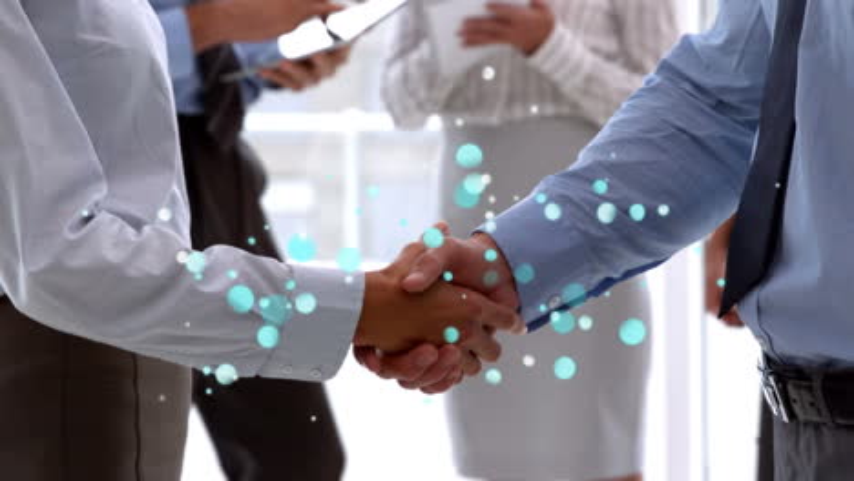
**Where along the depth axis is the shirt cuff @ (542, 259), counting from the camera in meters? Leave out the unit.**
1.83

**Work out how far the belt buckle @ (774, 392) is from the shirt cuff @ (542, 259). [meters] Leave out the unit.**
0.30

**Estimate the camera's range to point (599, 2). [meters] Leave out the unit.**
2.43

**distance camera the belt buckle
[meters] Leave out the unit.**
1.60

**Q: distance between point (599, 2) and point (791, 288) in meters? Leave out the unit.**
0.91

